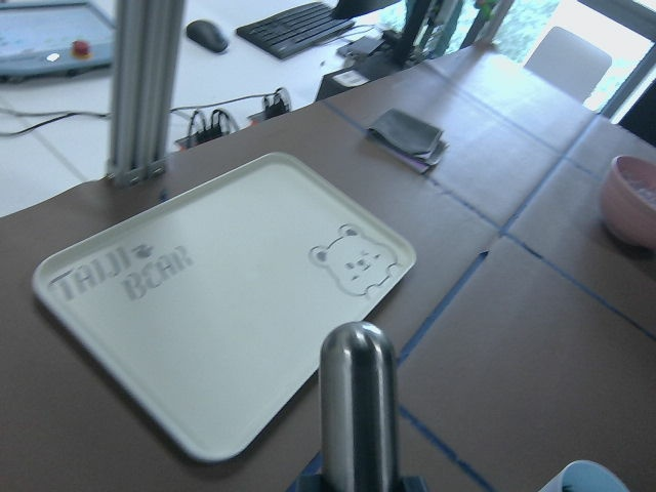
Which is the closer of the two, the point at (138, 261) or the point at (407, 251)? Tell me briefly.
Going with the point at (138, 261).
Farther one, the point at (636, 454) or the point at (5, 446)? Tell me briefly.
The point at (636, 454), by depth.
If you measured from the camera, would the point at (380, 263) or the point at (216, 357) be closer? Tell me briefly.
Should be the point at (216, 357).
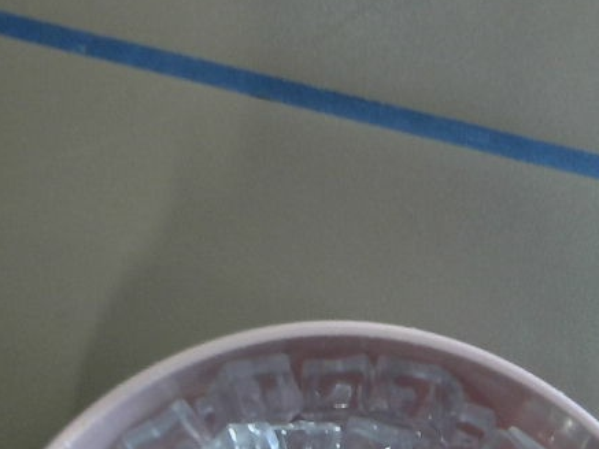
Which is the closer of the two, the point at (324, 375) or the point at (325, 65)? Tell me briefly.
Going with the point at (324, 375).
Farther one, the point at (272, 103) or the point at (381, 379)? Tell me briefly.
The point at (272, 103), by depth.
